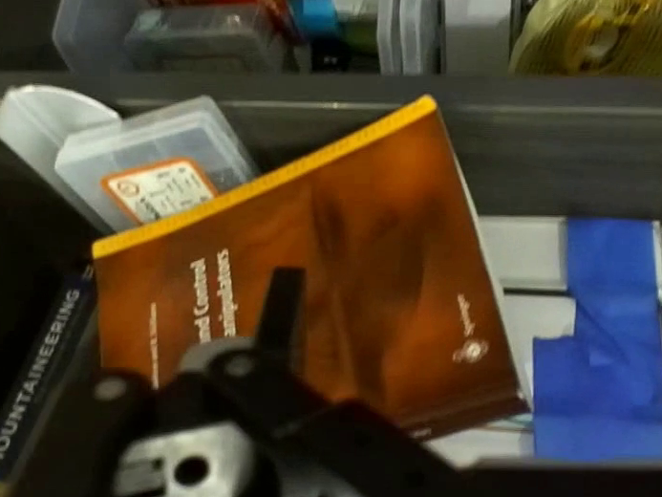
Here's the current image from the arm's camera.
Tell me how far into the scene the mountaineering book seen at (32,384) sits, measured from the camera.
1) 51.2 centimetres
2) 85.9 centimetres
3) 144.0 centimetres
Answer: 1) 51.2 centimetres
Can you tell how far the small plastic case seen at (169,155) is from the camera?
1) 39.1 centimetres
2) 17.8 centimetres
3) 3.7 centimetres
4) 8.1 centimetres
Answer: 1) 39.1 centimetres
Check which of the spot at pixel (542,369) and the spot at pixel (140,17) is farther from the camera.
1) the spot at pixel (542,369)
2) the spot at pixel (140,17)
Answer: 2) the spot at pixel (140,17)
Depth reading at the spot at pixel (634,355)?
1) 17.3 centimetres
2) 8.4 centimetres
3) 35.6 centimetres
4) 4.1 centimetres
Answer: 3) 35.6 centimetres
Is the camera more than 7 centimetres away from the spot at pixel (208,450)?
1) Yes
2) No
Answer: 1) Yes
